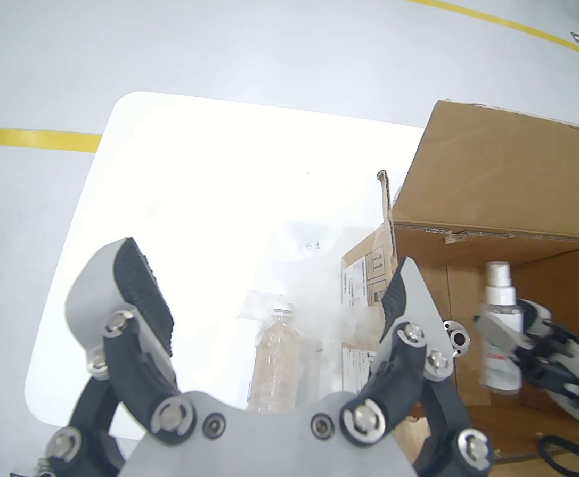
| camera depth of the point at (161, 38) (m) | 1.3 |
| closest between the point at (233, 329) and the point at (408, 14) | point at (233, 329) |
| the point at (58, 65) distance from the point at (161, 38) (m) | 0.6 |
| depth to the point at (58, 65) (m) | 1.2 |
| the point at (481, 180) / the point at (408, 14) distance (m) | 2.0 |
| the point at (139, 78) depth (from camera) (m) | 1.2 |
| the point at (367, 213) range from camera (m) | 0.5 |
